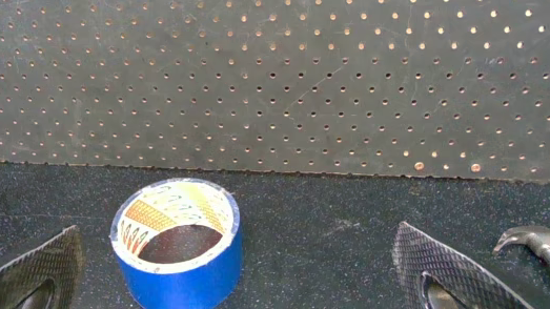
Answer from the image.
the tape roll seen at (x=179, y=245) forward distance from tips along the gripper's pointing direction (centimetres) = 13
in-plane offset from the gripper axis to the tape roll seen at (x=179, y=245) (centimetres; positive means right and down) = [-5, 15]
